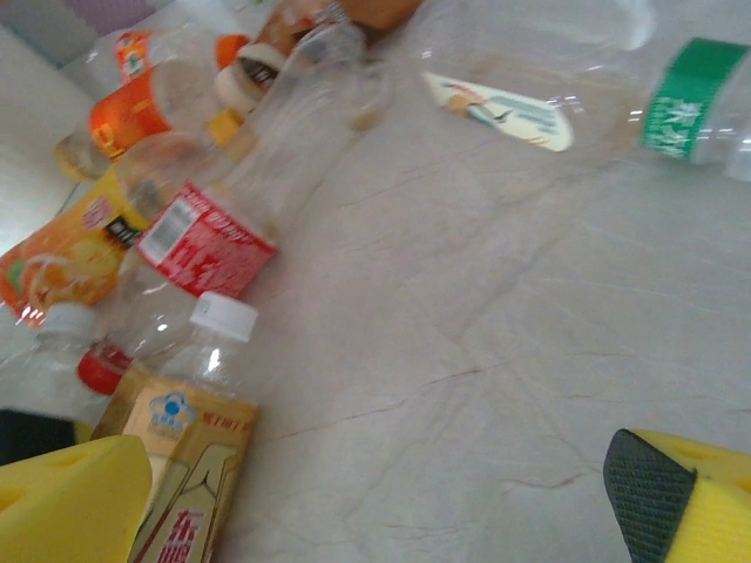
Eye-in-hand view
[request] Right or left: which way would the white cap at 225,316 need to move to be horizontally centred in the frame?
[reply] right
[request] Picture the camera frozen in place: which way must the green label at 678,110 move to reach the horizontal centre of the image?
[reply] left
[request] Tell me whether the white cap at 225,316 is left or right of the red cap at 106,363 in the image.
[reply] right
